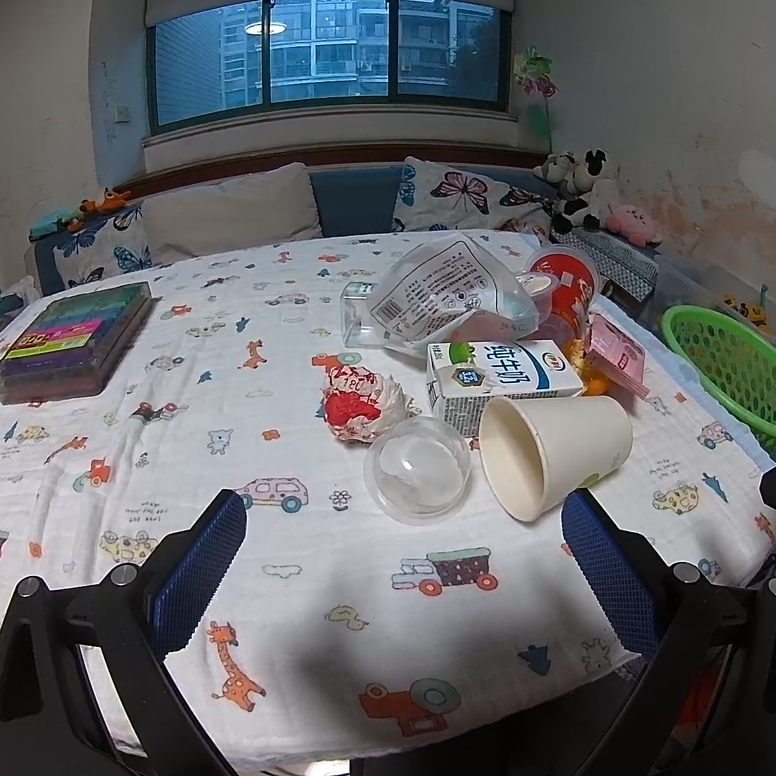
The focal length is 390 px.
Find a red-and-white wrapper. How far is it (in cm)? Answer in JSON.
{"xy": [364, 401], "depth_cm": 24.7}
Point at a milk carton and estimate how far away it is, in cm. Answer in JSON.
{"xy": [466, 376], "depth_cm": 26.7}
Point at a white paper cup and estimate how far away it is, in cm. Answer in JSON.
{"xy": [544, 448], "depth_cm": 19.1}
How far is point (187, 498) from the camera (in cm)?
22.7
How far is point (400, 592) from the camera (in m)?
0.187
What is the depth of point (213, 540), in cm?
8.6
